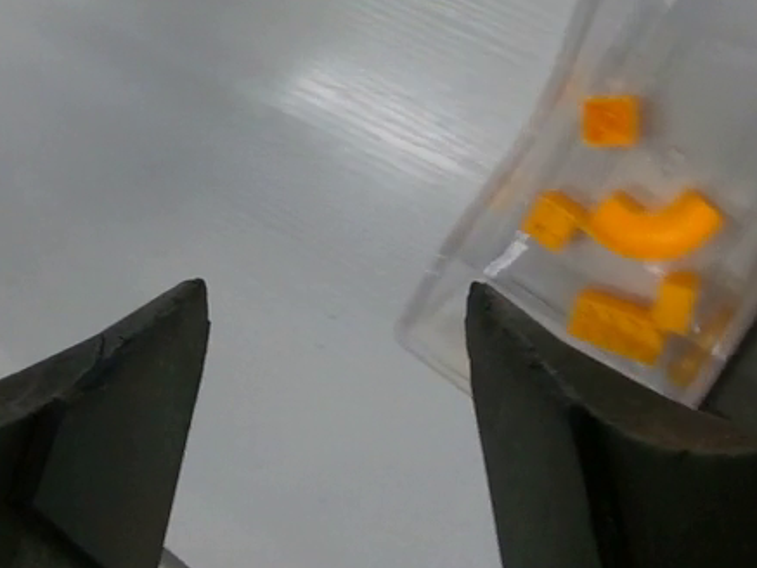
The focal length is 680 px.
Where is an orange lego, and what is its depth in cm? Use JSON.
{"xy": [612, 116], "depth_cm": 21.8}
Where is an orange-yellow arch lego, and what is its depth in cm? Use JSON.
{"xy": [640, 232], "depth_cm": 22.5}
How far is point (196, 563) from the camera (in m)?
0.413
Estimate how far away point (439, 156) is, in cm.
26.5
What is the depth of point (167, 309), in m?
0.124
